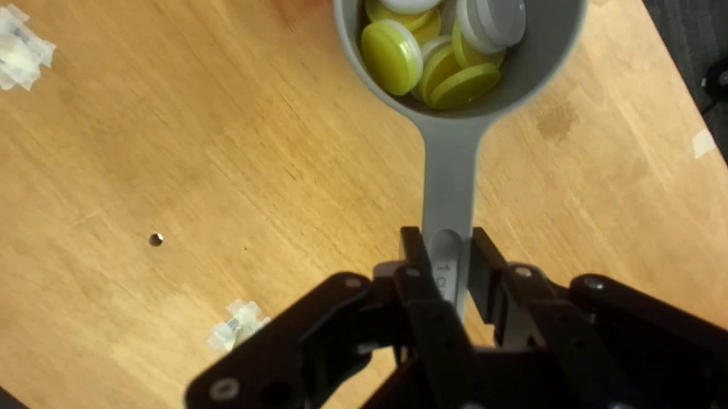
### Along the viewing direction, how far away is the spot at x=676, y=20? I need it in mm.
1217mm.

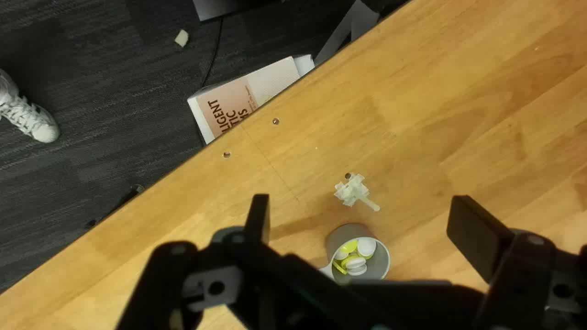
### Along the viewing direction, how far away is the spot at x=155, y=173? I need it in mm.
1195mm.

